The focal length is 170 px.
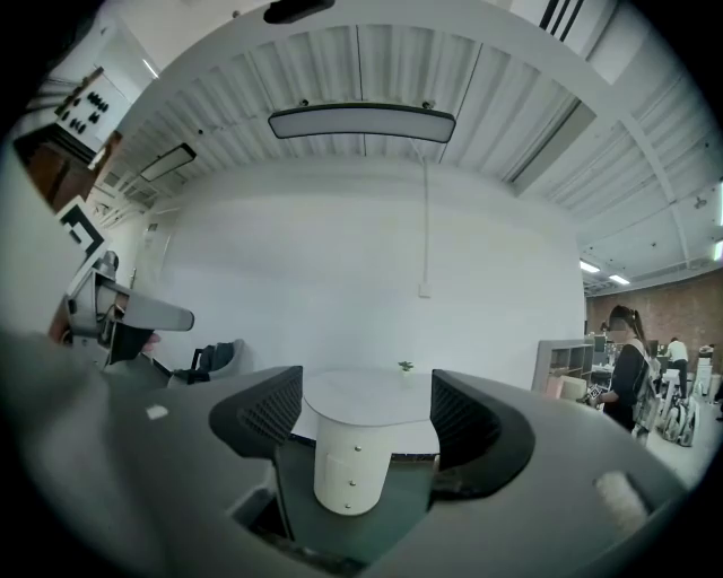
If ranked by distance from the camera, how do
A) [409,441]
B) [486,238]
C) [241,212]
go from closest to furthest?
[409,441] → [486,238] → [241,212]

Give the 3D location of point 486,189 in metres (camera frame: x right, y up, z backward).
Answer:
(1.123, 0.897, -1.253)

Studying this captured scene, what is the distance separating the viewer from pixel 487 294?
1.098 meters

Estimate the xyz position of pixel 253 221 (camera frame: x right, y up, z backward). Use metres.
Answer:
(-0.997, 0.577, -1.321)

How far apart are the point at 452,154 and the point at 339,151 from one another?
1.041 m

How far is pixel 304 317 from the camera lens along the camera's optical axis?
3.768ft

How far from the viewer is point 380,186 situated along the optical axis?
1298mm

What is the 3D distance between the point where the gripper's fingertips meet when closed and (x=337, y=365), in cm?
110.0

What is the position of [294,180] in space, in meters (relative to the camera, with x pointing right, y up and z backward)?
(-0.655, 0.986, -1.371)

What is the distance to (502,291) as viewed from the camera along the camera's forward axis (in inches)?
43.01

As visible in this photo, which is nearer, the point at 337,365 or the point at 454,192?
the point at 337,365

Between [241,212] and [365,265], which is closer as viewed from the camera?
[365,265]

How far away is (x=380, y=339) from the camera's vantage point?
109.3 centimetres

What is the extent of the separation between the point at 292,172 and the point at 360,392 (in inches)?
73.29

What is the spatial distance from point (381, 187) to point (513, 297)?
1379 millimetres

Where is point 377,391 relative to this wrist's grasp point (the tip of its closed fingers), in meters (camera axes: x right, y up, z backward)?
(0.070, -0.450, -0.631)

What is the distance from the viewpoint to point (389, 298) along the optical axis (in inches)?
44.72

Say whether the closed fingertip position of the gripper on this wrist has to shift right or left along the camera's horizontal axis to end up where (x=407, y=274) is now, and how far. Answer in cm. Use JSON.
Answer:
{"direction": "right", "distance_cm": 30.1}

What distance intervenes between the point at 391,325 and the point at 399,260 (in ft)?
1.497

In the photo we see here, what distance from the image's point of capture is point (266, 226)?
4.267 feet

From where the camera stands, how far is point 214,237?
1.337 meters

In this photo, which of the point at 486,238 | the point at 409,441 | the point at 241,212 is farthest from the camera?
the point at 241,212

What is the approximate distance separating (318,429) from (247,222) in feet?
5.414

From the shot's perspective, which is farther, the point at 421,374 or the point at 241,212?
the point at 241,212

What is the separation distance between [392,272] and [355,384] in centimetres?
73.9

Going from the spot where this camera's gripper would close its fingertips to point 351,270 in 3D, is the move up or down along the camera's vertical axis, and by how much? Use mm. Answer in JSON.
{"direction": "up", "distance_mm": 162}

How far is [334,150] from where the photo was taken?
4.478ft
